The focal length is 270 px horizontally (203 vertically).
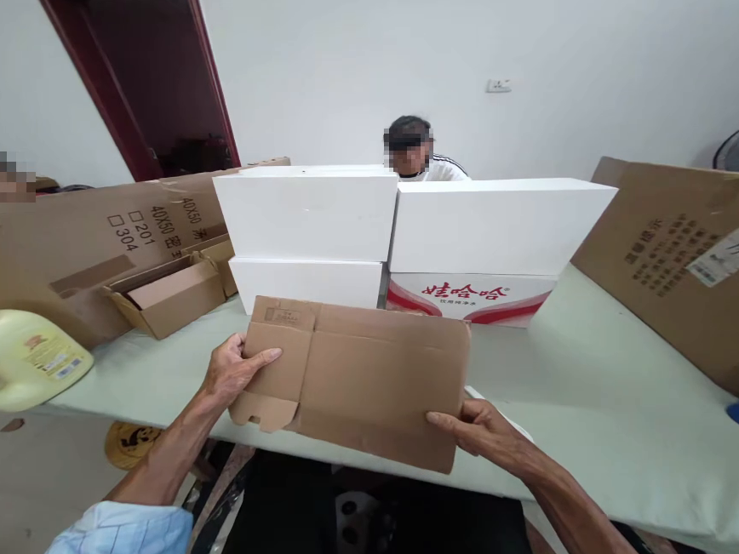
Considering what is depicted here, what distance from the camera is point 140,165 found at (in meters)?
1.74

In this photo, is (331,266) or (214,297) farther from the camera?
(214,297)

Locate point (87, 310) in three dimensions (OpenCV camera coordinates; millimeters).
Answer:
(-618, 97, 500)

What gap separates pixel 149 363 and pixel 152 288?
22.7 cm

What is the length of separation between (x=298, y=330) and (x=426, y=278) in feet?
1.15

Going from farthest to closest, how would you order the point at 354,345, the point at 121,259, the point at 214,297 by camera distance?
the point at 214,297, the point at 121,259, the point at 354,345

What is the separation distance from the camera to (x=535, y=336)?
68.9 cm

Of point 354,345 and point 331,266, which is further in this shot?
point 331,266

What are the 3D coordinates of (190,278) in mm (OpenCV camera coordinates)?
(-438, 7, 595)

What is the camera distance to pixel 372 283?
0.63 m

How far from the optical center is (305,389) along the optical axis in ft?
1.23

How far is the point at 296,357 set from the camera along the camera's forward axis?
38.5 centimetres

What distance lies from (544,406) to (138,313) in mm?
846

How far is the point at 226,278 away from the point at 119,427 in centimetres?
58.2

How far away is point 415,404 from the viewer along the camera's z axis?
0.35m

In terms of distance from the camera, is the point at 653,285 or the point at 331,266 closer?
the point at 331,266

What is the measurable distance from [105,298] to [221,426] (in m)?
0.47

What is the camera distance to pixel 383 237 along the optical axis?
559 millimetres

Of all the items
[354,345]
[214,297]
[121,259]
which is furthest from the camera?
[214,297]

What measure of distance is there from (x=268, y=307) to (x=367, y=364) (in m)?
0.18

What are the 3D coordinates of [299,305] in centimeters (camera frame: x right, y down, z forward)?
(-10.8, 5.8, 39.5)

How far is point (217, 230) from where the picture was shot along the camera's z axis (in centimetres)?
78.2

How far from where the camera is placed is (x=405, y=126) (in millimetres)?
1073
